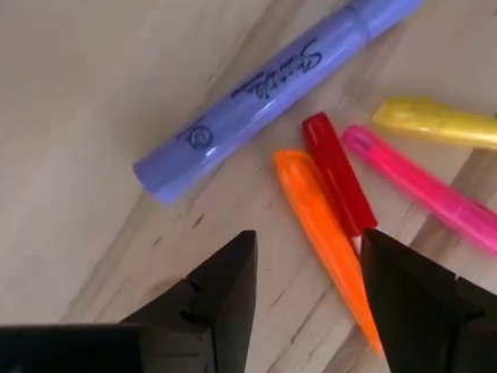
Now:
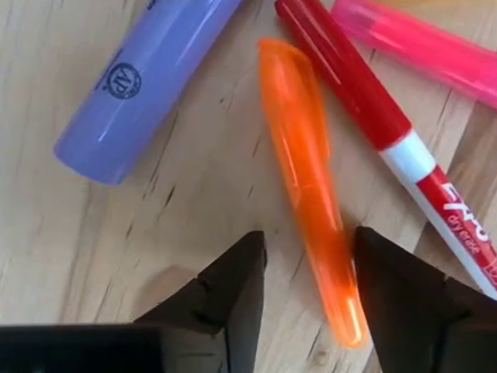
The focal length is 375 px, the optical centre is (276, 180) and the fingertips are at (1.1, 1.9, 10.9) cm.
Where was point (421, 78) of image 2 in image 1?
[396, 189]
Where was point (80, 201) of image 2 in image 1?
[131, 207]
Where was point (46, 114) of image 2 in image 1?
[131, 138]
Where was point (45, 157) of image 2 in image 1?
[120, 168]
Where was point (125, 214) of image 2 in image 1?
[160, 225]
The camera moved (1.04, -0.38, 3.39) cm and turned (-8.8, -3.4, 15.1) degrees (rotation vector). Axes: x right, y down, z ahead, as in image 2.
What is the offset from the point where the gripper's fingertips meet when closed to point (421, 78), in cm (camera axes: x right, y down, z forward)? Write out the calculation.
Same point in image 1: (396, 189)
Lens distortion: small, but the point shifts too little to triangulate reliably
Depth ≈ 9.2 cm
Right of the camera = (x - centre x) · depth / focal length = (421 - 276) · 9.2 / 375 = 3.6 cm
Down from the camera = (y - centre y) · depth / focal length = (78 - 180) · 9.2 / 375 = -2.5 cm
Offset = (right, down, depth) - fingertips = (3.6, -2.5, 9.2) - (1.1, 1.9, 10.9) = (2.5, -4.4, -1.7) cm
Between the fingers? no
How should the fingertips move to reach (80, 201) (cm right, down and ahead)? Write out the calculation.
Same point in image 1: (131, 207)
Lens distortion: small
Corrected for the turn = (131, 207) rotated by (8.8, 3.4, -15.1) degrees = (161, 183)
Parallax in x = 161 - 80 = 81 px
Pixels from centre = 161 - 276 = -115 px
Depth = (focal length · move right - pixels from centre · move ahead) / parallax = (375 · 1.04 - (-115) · 3.39) / 81 = (390 - (-389.85)) / 81 = 779.85 / 81 = 9.6 cm
Right of the camera = (x - centre x) · depth / focal length = (80 - 276) · 9.6 / 375 = -5.0 cm
Down from the camera = (y - centre y) · depth / focal length = (201 - 180) · 9.6 / 375 = 0.5 cm
Offset = (right, down, depth) - fingertips = (-5.0, 0.5, 9.6) - (1.1, 1.9, 10.9) = (-6.1, -1.4, -1.3) cm
Between the fingers? no
